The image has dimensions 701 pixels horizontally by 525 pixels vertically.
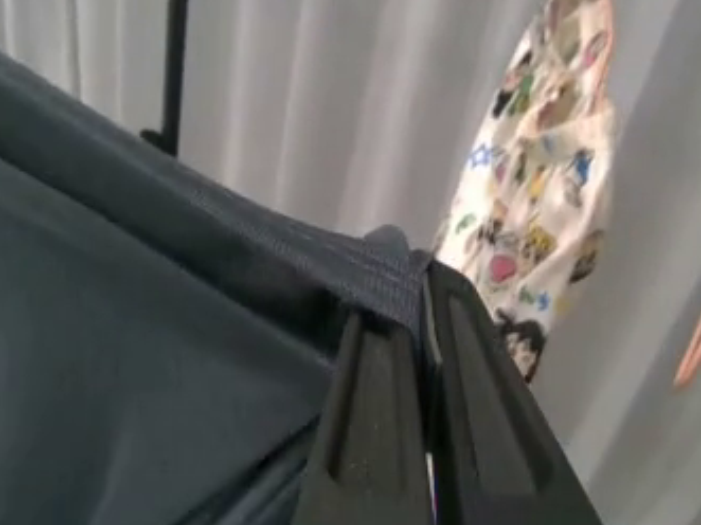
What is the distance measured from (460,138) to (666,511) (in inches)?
30.17

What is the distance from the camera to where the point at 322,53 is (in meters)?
1.372

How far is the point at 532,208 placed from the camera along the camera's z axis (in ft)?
1.366

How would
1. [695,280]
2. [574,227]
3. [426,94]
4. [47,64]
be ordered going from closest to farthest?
1. [574,227]
2. [695,280]
3. [426,94]
4. [47,64]

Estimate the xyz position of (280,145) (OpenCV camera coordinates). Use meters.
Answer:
(-0.157, -0.259, 1.523)

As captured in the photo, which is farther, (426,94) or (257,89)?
(257,89)

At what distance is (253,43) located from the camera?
1.472 m

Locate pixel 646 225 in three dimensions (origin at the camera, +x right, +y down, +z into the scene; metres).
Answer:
(0.475, -0.060, 1.100)

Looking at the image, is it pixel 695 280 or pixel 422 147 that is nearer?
pixel 695 280

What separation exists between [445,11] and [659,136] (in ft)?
1.362

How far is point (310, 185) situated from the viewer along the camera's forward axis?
1.507 meters

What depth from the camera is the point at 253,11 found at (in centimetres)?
144.3

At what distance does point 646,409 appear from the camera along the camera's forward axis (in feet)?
3.833

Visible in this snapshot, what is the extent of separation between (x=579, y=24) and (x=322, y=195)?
101.8cm

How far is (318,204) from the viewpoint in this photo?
4.930ft

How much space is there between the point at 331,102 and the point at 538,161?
1.026 metres

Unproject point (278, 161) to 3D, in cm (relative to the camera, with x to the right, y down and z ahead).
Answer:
(-16.3, -22.4, 153.9)

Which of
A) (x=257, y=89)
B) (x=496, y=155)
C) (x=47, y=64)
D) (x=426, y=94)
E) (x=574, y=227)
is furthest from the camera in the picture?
(x=47, y=64)

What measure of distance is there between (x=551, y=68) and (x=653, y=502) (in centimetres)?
100.7

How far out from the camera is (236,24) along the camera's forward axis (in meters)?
1.482

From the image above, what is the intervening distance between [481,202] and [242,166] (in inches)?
41.84

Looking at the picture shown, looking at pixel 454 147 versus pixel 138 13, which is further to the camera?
pixel 138 13

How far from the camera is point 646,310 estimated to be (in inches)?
44.92
